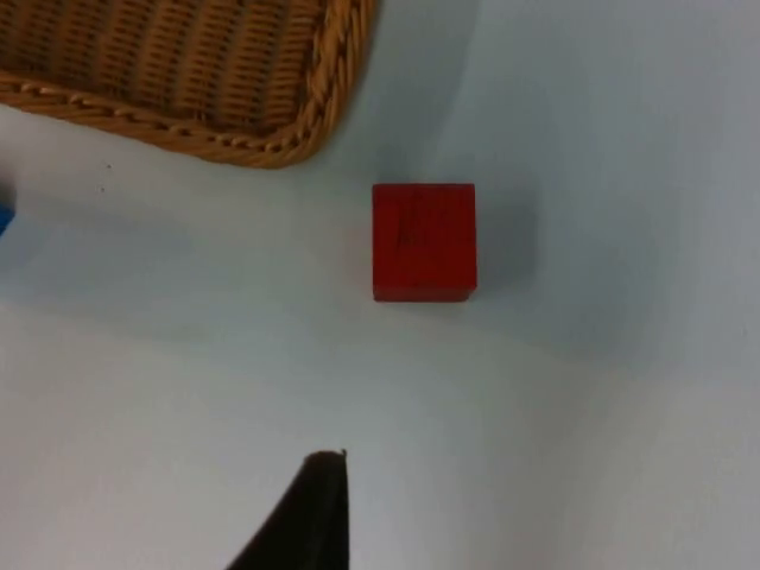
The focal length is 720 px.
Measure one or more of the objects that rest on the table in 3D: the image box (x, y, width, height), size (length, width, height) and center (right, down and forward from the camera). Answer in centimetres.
1. red cube: [373, 184, 104, 118], [5.1, 4.7, 4.8], [2.2, -1.7, 36.0] cm

